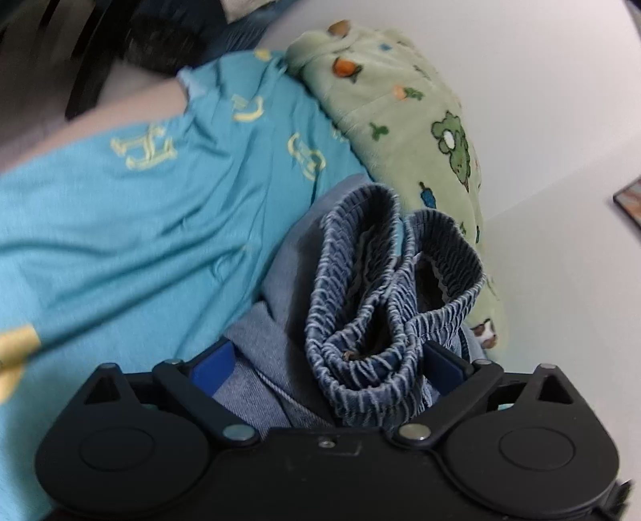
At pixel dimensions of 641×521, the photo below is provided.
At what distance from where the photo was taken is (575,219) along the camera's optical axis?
2.886 feet

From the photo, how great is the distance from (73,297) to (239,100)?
0.271 metres

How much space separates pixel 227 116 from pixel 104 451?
28.8cm

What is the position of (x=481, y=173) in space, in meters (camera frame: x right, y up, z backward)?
(0.661, 0.433, -1.108)

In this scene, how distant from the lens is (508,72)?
2.581ft

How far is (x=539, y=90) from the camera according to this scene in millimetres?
795

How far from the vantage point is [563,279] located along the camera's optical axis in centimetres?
81.1

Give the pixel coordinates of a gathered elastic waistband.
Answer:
(377,305)

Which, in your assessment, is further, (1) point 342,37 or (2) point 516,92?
(2) point 516,92

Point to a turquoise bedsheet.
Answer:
[132,225]

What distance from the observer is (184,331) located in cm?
14.6

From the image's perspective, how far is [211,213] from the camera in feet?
0.641

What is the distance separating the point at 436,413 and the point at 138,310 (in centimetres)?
14.1

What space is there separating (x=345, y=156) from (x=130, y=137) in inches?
14.00

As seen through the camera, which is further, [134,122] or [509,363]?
[509,363]

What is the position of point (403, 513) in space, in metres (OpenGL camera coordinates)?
(0.013, -0.040, -0.037)

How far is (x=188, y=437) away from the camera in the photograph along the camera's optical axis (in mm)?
54

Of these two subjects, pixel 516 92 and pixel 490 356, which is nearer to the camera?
pixel 490 356

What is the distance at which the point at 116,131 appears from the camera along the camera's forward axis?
16.0 cm
